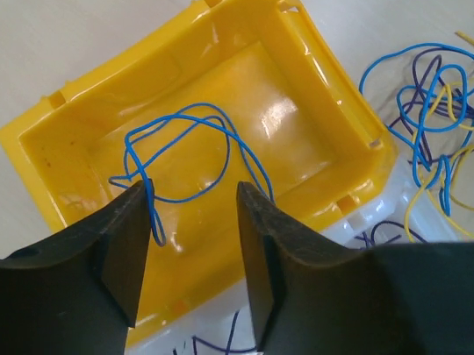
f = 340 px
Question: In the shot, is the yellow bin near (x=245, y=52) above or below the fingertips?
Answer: above

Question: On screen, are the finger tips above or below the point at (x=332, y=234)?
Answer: above

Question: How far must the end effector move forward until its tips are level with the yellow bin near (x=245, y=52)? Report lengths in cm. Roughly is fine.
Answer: 12

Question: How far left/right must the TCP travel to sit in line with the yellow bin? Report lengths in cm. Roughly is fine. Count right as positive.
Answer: 3

